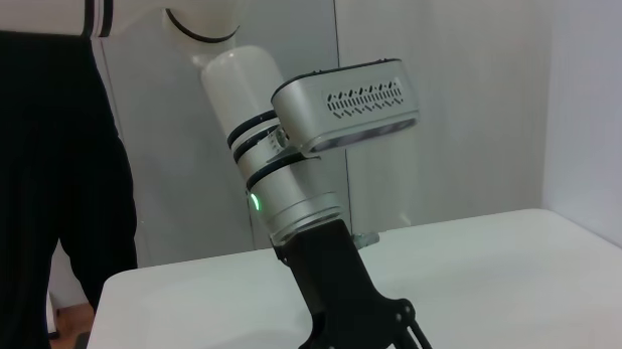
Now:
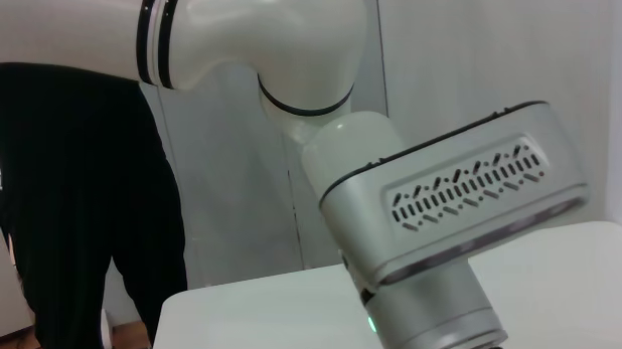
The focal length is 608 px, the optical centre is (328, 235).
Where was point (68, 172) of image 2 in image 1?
[13, 147]
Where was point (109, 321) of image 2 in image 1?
[53, 303]
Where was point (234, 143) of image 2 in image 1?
[187, 125]
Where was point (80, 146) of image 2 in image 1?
[25, 121]
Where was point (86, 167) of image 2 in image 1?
[31, 143]
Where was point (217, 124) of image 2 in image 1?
[170, 105]
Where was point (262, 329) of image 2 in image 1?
[207, 304]
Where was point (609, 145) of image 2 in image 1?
[547, 136]
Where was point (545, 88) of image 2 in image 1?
[492, 80]
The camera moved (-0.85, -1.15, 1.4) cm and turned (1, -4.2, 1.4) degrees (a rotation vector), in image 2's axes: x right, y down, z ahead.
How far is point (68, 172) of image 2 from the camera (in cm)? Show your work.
Match in image 1: (13, 147)
Lens distortion: small
Corrected for the turn = (13, 147) rotated by (-1, 4.2, -1.4) degrees = (66, 168)
Shift in y = 168 - 172 = -4 px, too small to triangulate
Depth by eye ~ 122.3 cm
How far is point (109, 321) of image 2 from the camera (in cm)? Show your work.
Match in image 1: (53, 303)
Lens distortion: small
Corrected for the turn = (53, 303) rotated by (-1, 4.2, -1.4) degrees = (106, 318)
Shift in x = 106 - 109 = -3 px, too small to triangulate
Depth by eye ~ 214.4 cm
